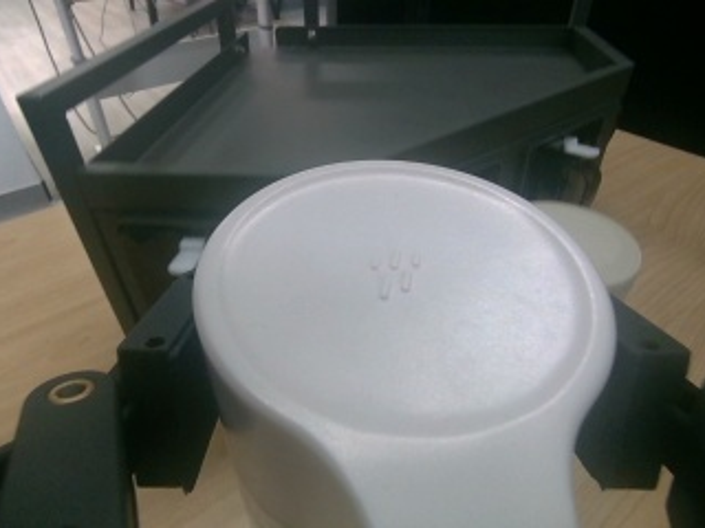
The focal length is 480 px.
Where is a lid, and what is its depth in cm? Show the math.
Position in the image: (399, 298)
Opposite edges: (201, 344), (615, 344)
Size in pixels = 615 − 201 = 414 px
Physical size ≈ 5.8 cm
Depth = focal length × physical size ÷ size in pixels = 480 × 5.8 ÷ 414 = 6.7 cm
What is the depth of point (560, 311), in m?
0.070
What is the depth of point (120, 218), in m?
0.205
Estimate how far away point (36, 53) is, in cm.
285.6
